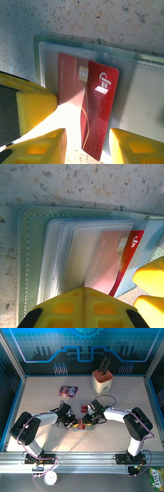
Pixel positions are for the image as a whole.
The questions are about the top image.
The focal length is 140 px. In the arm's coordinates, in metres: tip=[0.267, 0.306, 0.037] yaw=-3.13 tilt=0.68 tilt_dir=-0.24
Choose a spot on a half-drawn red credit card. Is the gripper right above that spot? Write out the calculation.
Half-drawn red credit card: at (99, 104)
Spot straight below the gripper: (100, 124)
Error right in the image ≈ -0.001 m
Error up in the image ≈ 0.017 m
Image right, in the arm's axes = (cos(yaw), sin(yaw)) = (cos(-3.13), sin(-3.13)) = (-1.000, -0.012)
Image up, in the arm's axes = (-sin(yaw), cos(yaw)) = (0.012, -1.000)
Move = error right × image right + error up × image up = -0.001 × (-1.000, -0.012) + 0.017 × (0.012, -1.000) = (0.001, -0.017) m
Goal = tip + move = (0.267, 0.306) + (0.001, -0.017) = (0.268, 0.289) m
Length of the move = √(0.001² + (-0.017)²) = 0.017 m
Lined up (within 0.02 m)? 0.017 < 0.02, so yes
